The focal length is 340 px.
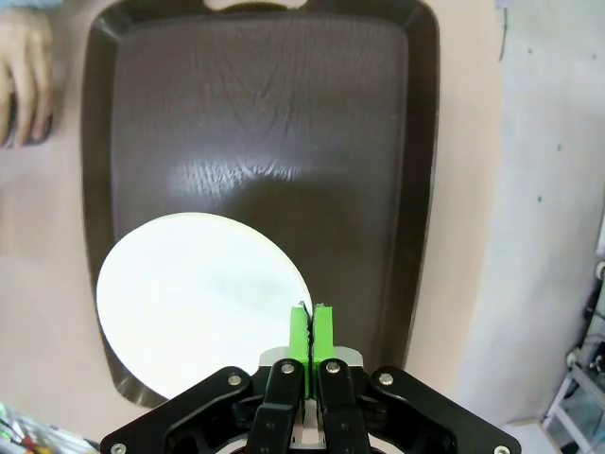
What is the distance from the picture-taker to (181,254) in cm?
16.5

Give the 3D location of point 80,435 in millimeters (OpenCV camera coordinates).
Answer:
(-326, 294, 363)

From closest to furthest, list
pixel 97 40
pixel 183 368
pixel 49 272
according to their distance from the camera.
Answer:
pixel 183 368
pixel 97 40
pixel 49 272

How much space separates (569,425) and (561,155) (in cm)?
143.9

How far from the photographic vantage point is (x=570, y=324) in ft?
4.256

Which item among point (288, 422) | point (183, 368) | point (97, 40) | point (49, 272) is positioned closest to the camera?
point (288, 422)

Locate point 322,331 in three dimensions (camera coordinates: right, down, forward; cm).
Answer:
(0.8, 3.8, 13.0)

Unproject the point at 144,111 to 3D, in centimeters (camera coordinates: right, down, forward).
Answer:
(-13.3, -10.3, 25.3)

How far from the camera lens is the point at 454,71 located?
0.816ft

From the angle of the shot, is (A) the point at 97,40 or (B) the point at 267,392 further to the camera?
(A) the point at 97,40

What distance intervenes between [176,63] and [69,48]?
128mm

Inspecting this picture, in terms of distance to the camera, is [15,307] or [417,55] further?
[15,307]

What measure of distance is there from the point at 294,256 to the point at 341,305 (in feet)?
0.201

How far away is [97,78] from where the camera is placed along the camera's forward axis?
23.6 centimetres

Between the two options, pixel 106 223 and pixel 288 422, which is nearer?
pixel 288 422

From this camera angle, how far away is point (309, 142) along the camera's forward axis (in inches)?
10.23

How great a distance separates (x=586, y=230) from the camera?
3.888 ft

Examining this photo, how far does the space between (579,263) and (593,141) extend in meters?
0.564

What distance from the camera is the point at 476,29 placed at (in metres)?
0.238

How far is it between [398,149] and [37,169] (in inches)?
13.65

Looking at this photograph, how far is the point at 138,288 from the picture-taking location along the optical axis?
0.170 metres

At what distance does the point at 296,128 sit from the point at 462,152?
0.143 meters

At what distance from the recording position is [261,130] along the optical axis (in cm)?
25.8
